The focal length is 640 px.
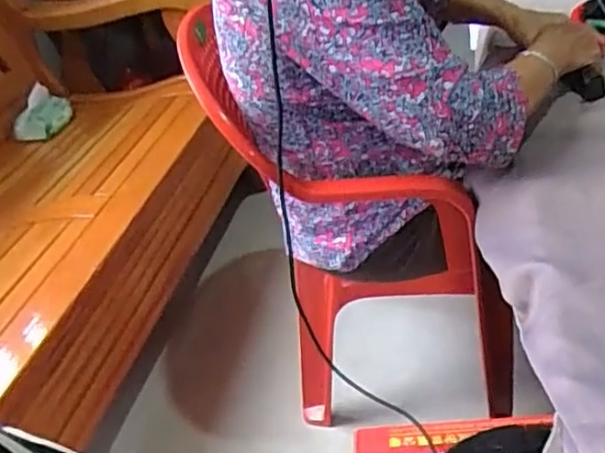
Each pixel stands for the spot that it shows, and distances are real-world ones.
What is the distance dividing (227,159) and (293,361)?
0.568 metres

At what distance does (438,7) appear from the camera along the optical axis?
979 millimetres

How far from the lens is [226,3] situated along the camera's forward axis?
71.7cm

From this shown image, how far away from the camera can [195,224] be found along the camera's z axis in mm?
1535

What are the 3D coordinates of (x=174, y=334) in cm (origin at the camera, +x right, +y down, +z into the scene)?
(-35.1, 29.9, 183.8)

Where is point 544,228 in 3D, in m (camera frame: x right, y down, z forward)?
(0.238, 0.003, 0.608)

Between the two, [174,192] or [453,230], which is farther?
[174,192]

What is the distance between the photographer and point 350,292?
3.186 feet

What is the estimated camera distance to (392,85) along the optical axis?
65.3 cm

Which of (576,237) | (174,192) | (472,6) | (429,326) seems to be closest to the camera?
(576,237)

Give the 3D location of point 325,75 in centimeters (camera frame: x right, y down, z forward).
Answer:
(2.6, -16.6, 69.7)

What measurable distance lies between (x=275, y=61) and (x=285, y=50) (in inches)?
1.04

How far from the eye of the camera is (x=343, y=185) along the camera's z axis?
80.0 cm

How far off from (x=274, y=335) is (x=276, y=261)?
206mm

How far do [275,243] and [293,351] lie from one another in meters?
0.291

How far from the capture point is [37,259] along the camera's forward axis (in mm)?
1300

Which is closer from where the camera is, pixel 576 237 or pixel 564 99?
pixel 576 237

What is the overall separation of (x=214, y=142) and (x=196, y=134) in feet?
0.147

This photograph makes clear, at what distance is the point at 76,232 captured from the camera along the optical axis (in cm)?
128.8

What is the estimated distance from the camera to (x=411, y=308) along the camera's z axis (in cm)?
133.2

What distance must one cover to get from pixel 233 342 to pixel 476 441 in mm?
963

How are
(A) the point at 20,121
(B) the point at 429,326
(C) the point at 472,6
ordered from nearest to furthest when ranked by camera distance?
(C) the point at 472,6, (B) the point at 429,326, (A) the point at 20,121
